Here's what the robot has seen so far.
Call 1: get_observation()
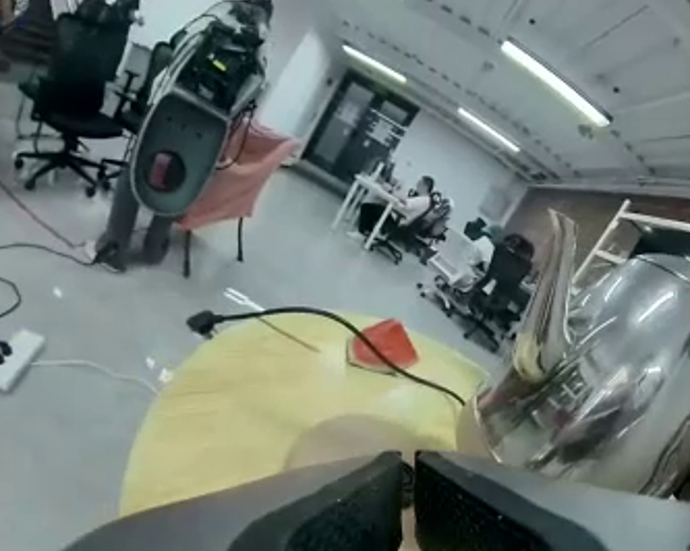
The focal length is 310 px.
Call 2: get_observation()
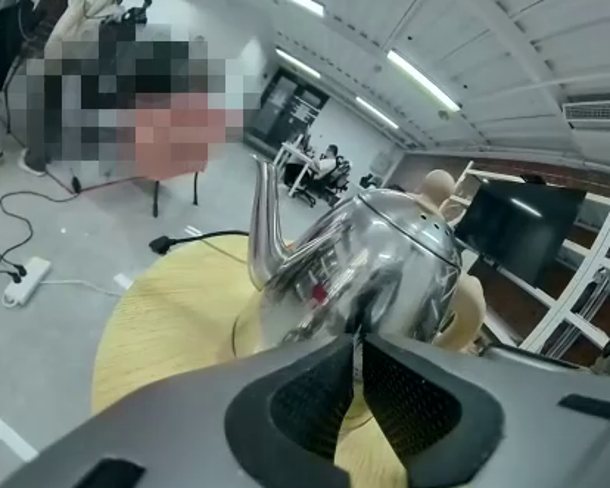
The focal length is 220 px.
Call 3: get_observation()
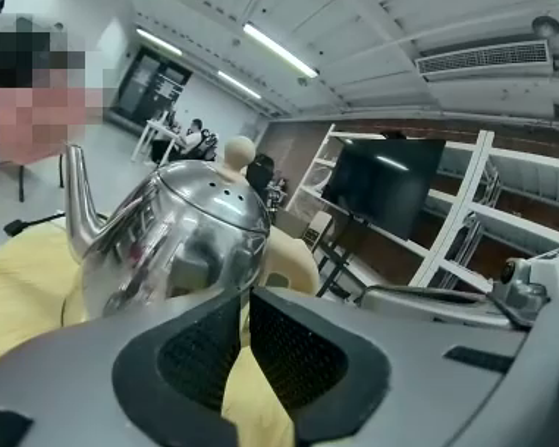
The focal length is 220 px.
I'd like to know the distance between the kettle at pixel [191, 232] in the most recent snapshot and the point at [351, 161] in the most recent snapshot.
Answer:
7.4 ft
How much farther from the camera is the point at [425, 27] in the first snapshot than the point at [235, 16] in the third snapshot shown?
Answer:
3.0 ft
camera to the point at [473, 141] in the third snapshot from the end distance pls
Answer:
15.5 ft
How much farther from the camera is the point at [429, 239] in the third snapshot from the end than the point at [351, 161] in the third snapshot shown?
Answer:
9.0 ft
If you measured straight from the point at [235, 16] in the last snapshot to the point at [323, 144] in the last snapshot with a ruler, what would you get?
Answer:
8.1 ft
